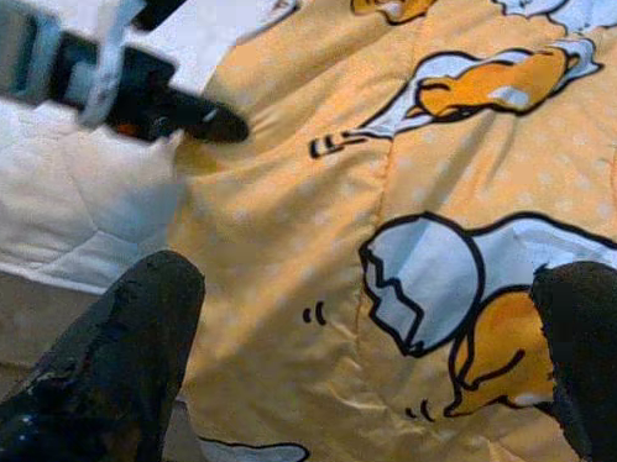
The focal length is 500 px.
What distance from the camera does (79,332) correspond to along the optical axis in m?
0.07

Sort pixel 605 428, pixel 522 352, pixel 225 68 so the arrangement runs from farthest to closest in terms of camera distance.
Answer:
pixel 225 68 → pixel 522 352 → pixel 605 428

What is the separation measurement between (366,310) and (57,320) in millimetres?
335

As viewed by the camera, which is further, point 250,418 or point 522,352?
point 250,418

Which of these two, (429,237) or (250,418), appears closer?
(429,237)

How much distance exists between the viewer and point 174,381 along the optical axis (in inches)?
3.28

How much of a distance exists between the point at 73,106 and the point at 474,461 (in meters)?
0.40

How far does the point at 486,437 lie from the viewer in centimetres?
38.5

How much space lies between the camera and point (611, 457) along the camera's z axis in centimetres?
7.4

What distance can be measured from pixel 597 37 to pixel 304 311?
38.5 cm

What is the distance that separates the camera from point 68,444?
0.06 meters

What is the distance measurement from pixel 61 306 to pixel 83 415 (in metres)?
0.48

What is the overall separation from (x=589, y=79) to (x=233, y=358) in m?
0.38

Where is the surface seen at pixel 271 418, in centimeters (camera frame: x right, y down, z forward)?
(-3.3, 16.8, 44.5)

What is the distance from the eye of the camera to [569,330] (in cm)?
8.6

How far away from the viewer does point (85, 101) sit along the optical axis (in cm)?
31.2

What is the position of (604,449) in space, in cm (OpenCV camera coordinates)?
(4.7, 3.5, 7.6)

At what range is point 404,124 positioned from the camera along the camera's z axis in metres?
0.37

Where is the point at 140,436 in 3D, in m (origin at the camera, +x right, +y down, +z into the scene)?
(-0.023, 0.028, 0.068)

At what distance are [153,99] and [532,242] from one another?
27.8 cm

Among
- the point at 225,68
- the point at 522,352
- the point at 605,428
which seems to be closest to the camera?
the point at 605,428

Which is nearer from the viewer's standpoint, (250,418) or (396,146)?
(396,146)

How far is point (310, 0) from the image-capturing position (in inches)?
18.80
